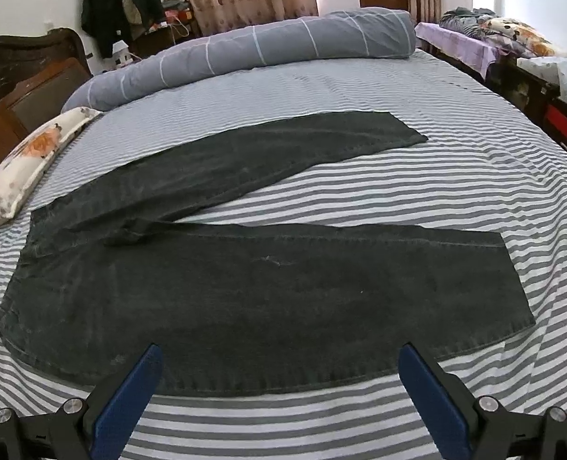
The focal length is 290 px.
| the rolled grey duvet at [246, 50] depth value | 937 mm |
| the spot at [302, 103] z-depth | 649 mm |
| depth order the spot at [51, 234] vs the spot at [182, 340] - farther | the spot at [51, 234] |
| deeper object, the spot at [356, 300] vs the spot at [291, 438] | the spot at [356, 300] |
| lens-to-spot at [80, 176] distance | 594 mm |
